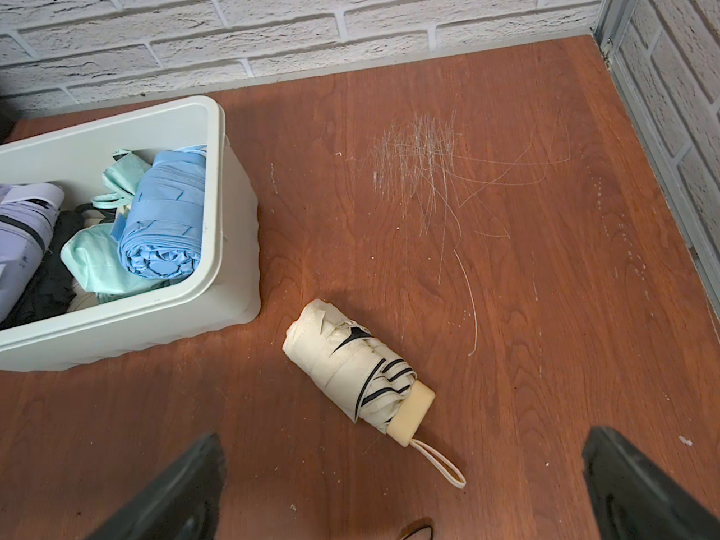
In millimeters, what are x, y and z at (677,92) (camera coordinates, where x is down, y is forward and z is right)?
(-207, 408, 397)

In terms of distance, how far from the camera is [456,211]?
45.4 cm

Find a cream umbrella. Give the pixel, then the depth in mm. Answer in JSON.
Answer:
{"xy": [355, 368], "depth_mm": 365}

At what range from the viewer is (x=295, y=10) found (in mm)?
546

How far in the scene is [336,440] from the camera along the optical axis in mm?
391

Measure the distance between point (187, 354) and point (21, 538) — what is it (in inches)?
8.05

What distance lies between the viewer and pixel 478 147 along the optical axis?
1.586 ft

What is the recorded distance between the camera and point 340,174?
0.516 meters

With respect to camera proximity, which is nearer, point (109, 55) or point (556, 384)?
point (556, 384)

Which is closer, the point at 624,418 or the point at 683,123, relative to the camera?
the point at 624,418

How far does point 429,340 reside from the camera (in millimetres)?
404

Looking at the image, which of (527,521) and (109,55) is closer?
(527,521)

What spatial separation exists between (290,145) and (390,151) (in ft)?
0.487

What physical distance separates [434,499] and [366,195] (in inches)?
12.73

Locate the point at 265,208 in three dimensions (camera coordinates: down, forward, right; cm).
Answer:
(-7.8, 52.0, -12.2)

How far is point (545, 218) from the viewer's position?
425 millimetres

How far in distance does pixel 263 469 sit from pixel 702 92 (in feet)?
1.986

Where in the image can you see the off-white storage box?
(93,340)

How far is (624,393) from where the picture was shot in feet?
1.120
